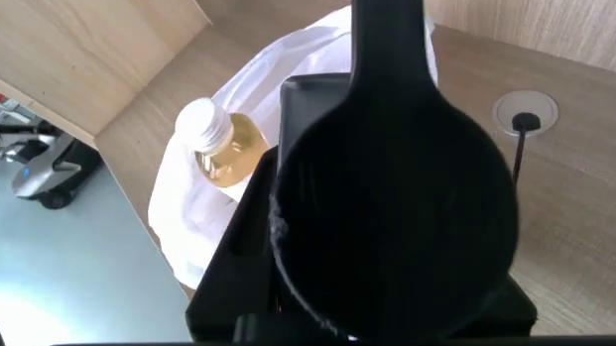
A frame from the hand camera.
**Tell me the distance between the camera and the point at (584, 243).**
roughly 27.2 centimetres

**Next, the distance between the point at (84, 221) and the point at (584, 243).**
roughly 199.3 centimetres

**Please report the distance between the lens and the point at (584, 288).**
roughly 25.8 centimetres

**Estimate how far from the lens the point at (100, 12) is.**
roughly 54.0 centimetres

